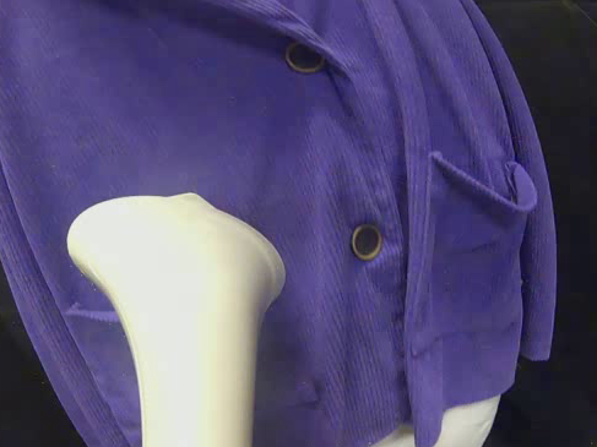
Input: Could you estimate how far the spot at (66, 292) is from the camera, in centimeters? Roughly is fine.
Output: About 22 centimeters
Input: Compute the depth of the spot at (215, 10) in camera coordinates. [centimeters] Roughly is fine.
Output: About 19 centimeters
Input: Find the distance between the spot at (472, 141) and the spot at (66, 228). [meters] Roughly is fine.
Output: About 0.26 meters
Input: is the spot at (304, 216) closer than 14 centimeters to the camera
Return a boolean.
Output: False
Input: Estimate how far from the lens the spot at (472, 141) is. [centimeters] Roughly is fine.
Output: About 24 centimeters
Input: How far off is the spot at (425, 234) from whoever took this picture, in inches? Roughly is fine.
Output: About 9 inches
